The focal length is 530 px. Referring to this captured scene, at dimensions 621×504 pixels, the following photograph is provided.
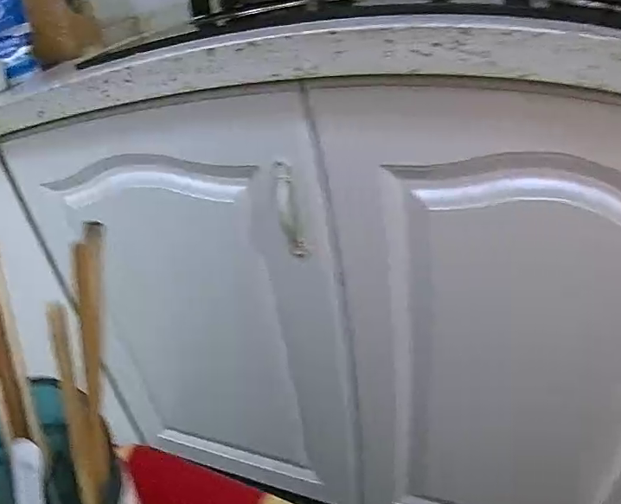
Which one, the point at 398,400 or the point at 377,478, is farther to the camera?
the point at 377,478

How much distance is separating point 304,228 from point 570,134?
0.918 feet

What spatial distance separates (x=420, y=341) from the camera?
567 mm

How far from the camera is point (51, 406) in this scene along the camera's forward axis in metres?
0.257

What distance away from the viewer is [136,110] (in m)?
0.535

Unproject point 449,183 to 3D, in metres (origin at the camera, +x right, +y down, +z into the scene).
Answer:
(0.124, -0.065, 0.465)

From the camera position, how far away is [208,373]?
0.751 metres

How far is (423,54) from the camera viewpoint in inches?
15.31

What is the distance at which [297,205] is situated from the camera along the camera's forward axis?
53.7 centimetres

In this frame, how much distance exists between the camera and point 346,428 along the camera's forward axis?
69.4cm

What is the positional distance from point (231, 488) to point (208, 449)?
21.90 inches

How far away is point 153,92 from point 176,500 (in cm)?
37.4

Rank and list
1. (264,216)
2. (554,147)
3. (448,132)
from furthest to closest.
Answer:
(264,216), (448,132), (554,147)

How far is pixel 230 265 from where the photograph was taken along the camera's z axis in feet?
2.020

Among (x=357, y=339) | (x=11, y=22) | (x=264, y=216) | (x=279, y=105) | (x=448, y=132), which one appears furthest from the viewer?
(x=11, y=22)

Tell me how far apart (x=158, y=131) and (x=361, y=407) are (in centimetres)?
41.1

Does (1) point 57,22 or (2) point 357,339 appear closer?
(2) point 357,339

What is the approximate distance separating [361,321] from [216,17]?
0.434 m

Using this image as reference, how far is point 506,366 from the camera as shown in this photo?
53.7cm

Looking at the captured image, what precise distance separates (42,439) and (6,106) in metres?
0.478

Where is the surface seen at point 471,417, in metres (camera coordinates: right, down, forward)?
(0.198, 0.182, 0.595)

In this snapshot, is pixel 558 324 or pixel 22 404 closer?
pixel 22 404

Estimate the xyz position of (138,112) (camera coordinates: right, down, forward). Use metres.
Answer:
(-0.170, -0.154, 0.535)
